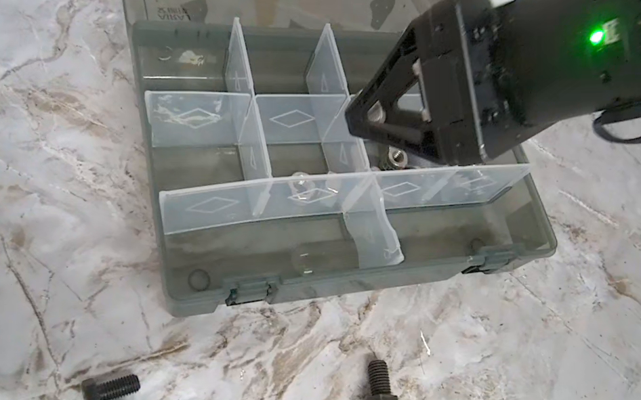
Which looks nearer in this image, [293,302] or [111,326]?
[111,326]

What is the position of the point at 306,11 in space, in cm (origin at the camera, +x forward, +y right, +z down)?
(47.1, -1.7, -16.3)

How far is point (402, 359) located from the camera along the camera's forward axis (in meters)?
0.335

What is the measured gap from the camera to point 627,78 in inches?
7.59

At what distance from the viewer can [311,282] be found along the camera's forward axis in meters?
0.286

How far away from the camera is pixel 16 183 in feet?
0.973

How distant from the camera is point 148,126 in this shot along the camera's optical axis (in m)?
0.298

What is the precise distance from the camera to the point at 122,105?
354mm

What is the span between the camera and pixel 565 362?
0.384 m

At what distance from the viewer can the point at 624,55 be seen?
190 millimetres

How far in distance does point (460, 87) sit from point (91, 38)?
11.81 inches

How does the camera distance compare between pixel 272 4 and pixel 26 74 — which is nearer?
pixel 26 74

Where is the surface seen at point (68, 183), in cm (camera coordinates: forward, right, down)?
(30.9, -17.8, -1.0)

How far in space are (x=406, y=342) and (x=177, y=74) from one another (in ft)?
0.877

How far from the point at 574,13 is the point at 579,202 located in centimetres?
32.3

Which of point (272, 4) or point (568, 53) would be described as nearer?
point (568, 53)

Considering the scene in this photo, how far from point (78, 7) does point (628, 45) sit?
0.376 metres

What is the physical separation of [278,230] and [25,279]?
17.6cm

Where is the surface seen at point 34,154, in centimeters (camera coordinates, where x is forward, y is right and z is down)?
(31.1, -20.3, -2.9)

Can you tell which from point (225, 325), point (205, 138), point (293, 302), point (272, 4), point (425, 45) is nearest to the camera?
point (425, 45)

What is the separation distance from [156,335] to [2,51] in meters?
0.235

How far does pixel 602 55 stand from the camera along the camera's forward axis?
0.195 m

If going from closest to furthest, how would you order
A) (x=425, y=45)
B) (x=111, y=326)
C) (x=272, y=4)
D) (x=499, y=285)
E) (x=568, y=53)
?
(x=568, y=53)
(x=425, y=45)
(x=111, y=326)
(x=499, y=285)
(x=272, y=4)
